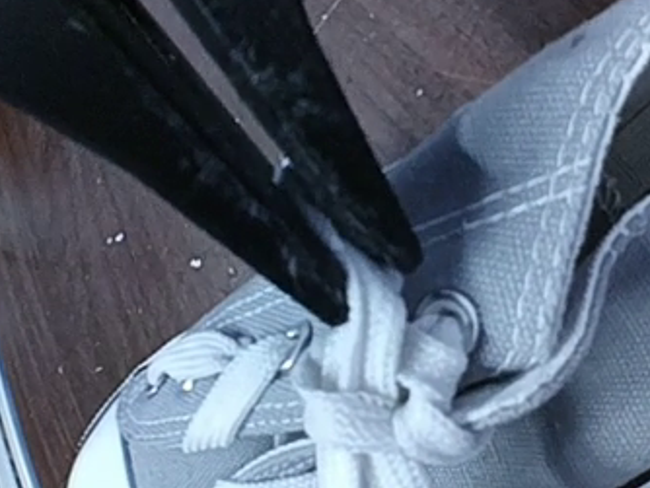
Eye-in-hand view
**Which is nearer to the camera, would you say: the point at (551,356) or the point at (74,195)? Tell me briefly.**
the point at (551,356)

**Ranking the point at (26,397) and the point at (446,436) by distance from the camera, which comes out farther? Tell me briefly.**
The point at (26,397) is farther.

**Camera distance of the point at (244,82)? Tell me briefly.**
Its depth is about 6.8 centimeters.

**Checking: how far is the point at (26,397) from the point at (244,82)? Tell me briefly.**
Roughly 27.8 centimeters.

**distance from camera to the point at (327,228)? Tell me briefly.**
8.1 centimeters from the camera.

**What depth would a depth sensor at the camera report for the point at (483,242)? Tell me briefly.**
Looks like 8.5 centimeters.

